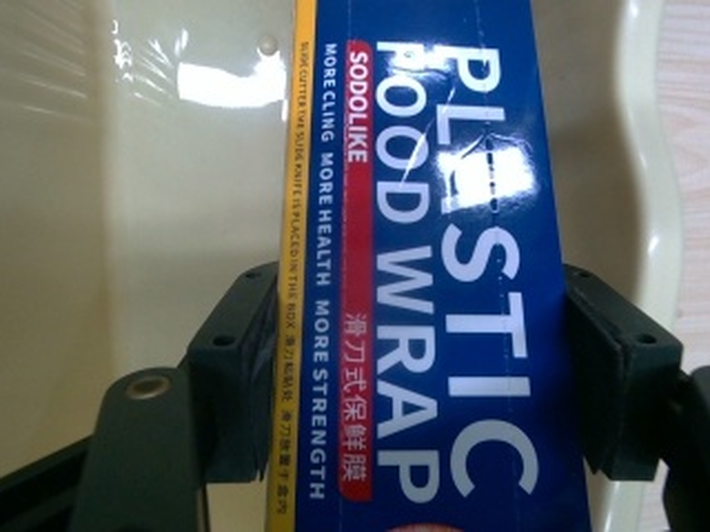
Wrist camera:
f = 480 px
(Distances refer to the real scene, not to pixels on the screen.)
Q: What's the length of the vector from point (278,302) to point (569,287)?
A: The distance is about 0.054 m.
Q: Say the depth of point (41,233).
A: Its depth is about 0.162 m.
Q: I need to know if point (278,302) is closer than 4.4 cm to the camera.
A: No
